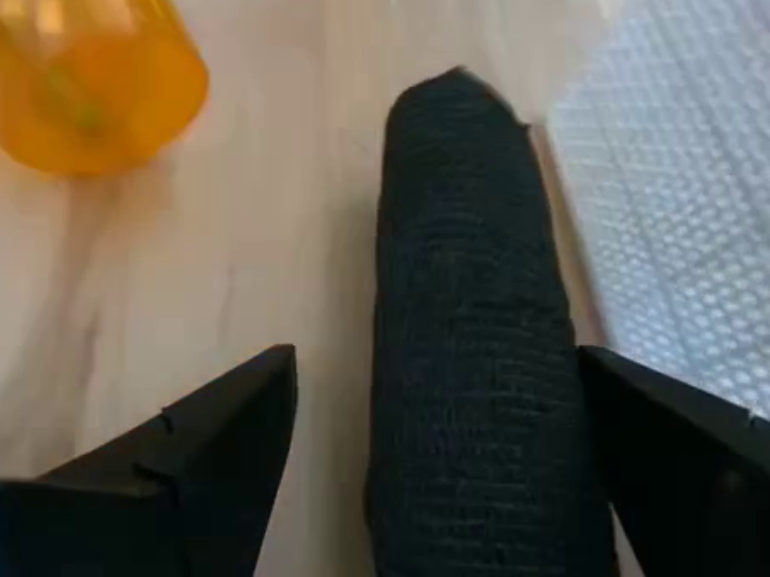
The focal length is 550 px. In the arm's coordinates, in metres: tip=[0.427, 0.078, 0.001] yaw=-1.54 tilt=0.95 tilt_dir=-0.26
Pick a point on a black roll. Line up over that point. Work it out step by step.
Black roll: at (469, 305)
Spot straight below the gripper: (430, 367)
Error right in the image ≈ -0.004 m
Error up in the image ≈ 0.002 m
Image right, in the arm's axes = (cos(yaw), sin(yaw)) = (cos(-1.54), sin(-1.54)) = (0.031, -1.000)
Image up, in the arm's axes = (-sin(yaw), cos(yaw)) = (1.000, 0.031)
Move = error right × image right + error up × image up = -0.004 × (0.031, -1.000) + 0.002 × (1.000, 0.031) = (0.002, 0.004) m
New position = tip + move = (0.427, 0.078) + (0.002, 0.004) = (0.429, 0.082) m
Distance to move = √(0.002² + 0.004²) = 0.004 m
Lined up to begin with (within 0.02 m)? 0.004 < 0.02, so yes
